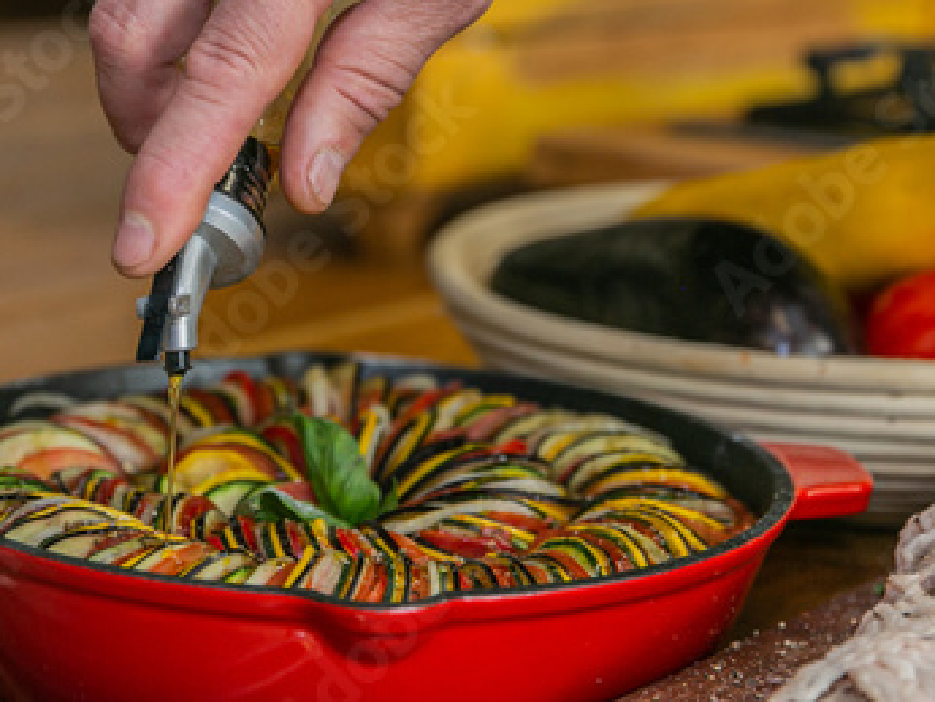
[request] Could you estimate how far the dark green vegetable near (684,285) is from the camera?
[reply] I'd estimate 1069 millimeters.
